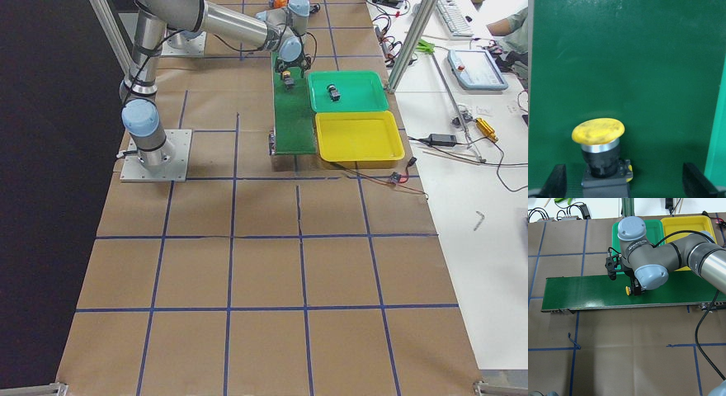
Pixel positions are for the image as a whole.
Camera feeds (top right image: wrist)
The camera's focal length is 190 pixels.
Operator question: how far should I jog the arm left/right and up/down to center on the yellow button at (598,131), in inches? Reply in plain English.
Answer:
0.8 inches to the left and 1.4 inches up.
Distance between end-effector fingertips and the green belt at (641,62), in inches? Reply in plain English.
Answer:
3.5 inches from the fingertips.
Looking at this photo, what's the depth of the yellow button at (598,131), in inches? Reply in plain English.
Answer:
The yellow button at (598,131) sits about 5.7 inches away.
